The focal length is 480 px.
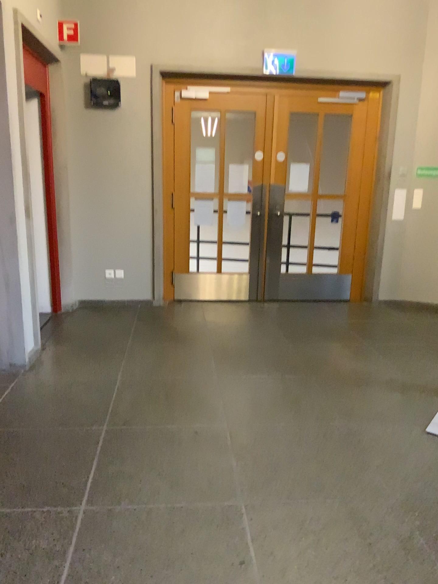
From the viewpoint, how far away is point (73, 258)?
16.1 feet

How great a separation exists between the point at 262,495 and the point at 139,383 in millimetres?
1336

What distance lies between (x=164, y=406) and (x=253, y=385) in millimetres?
661

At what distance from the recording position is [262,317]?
195 inches

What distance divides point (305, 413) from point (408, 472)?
2.34ft

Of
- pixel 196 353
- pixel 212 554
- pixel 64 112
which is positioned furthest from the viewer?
pixel 64 112

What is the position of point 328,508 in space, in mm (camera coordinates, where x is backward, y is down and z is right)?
(-2107, 974, 482)

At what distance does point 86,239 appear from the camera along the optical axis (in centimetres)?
493

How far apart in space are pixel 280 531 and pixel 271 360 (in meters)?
1.85

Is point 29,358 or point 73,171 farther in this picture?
point 73,171

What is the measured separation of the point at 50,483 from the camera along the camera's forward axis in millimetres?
2211

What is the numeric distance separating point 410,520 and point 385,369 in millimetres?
1708

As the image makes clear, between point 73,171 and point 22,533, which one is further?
point 73,171

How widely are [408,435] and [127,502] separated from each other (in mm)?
1591

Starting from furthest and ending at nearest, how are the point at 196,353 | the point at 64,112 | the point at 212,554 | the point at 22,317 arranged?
the point at 64,112, the point at 196,353, the point at 22,317, the point at 212,554

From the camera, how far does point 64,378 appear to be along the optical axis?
10.9 ft

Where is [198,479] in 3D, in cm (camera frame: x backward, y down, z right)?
(-228, 91, -9)

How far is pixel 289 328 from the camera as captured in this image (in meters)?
4.57

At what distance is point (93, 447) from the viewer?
2512 millimetres

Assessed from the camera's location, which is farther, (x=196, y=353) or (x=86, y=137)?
(x=86, y=137)

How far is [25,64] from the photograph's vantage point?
417 centimetres

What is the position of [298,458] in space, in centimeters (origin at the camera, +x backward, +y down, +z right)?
(-247, 89, 41)

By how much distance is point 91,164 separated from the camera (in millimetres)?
4855
